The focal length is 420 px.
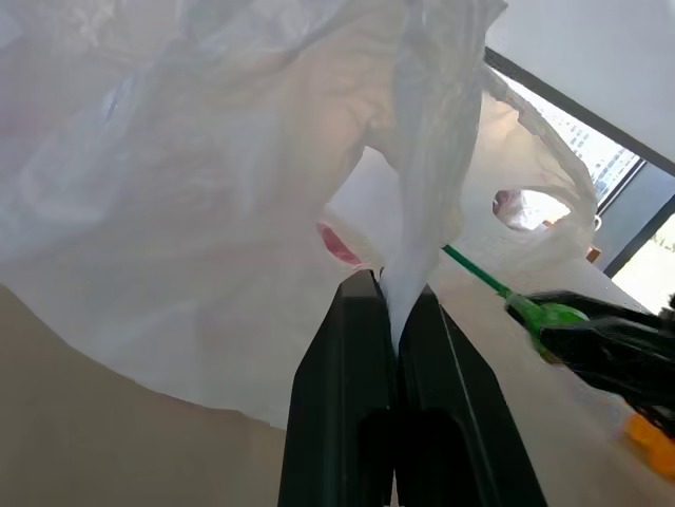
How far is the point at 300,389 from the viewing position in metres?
0.062

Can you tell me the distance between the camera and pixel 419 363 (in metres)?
0.061

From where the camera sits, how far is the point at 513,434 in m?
0.059

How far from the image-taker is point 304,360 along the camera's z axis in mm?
67

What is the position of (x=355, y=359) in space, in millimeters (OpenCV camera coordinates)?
(3, 16, 62)

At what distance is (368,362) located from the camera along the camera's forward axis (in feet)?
0.202

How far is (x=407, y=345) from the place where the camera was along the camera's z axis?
64 mm

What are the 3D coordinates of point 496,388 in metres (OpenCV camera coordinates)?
(0.024, 0.021, 0.064)

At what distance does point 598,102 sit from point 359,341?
1135mm

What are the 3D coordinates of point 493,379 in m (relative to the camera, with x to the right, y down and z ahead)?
(0.024, 0.019, 0.064)

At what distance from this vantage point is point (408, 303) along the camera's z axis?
72mm

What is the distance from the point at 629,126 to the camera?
39.26 inches

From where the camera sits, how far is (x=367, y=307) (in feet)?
0.231
